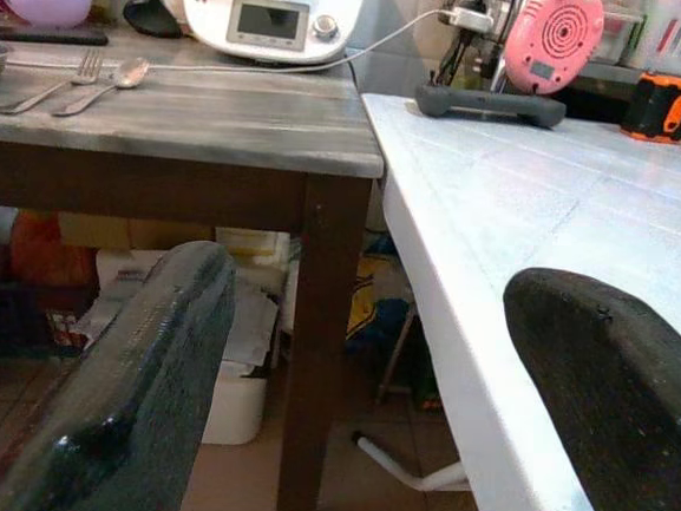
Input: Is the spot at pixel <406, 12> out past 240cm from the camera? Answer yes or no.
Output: no
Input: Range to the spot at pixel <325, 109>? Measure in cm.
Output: around 56.4cm
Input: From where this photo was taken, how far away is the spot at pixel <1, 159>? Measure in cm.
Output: around 42.2cm
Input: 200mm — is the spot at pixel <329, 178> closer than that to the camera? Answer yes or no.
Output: no
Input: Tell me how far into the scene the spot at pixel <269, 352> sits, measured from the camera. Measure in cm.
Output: around 90.9cm
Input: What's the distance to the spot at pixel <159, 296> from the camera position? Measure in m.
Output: around 0.076m
